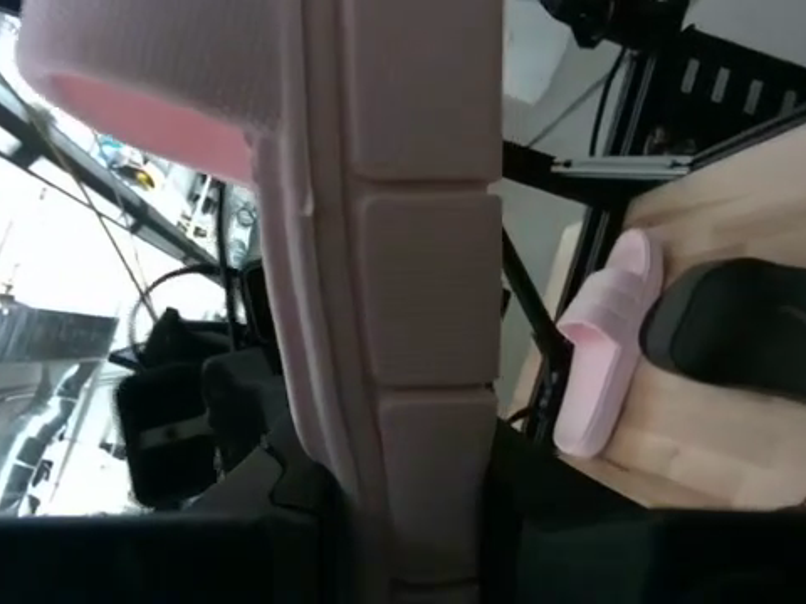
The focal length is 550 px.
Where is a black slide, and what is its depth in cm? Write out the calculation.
Location: (754, 324)
Endpoints: (749, 389), (774, 264)
Span in pixels = √((774 - 749)² + (389 - 264)²) = 127 px
Physical span ≈ 8.9 cm
Distance = focal length · physical span / span in pixels = 550 · 8.9 / 127 = 38.5 cm
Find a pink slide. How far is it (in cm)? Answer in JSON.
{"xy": [601, 319], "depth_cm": 54.7}
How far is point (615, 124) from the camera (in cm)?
71.9
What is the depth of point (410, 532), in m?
0.069
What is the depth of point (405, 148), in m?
0.061
